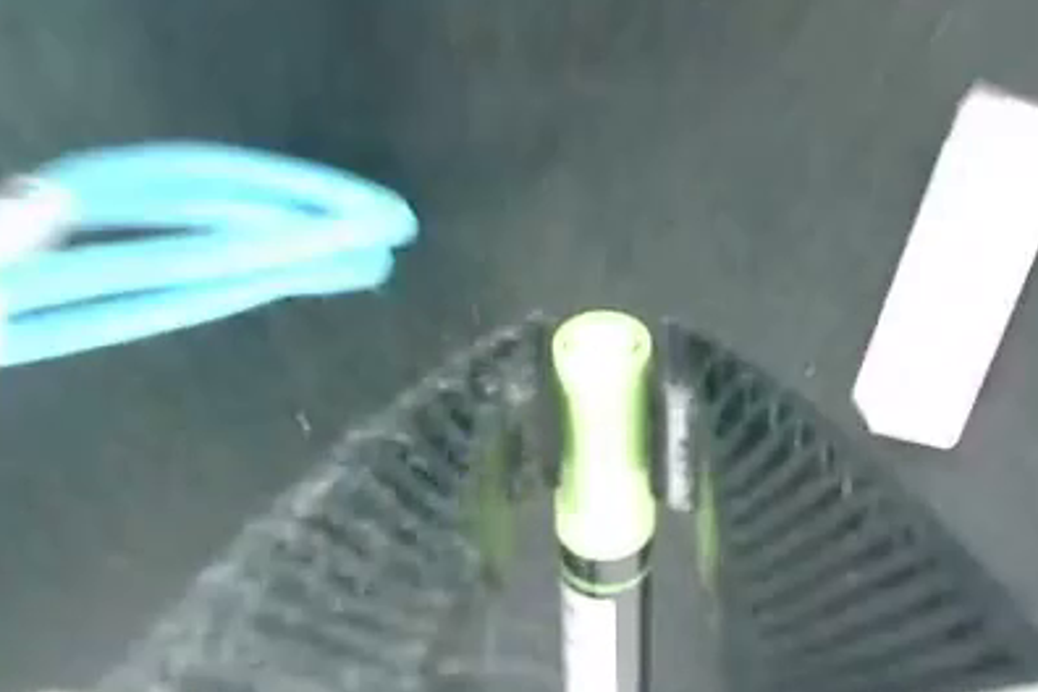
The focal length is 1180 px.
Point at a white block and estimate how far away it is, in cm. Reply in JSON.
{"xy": [971, 263], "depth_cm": 22.0}
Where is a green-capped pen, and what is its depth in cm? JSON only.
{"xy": [604, 373], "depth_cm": 12.2}
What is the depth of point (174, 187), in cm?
19.1
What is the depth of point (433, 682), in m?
0.085
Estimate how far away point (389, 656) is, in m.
0.086
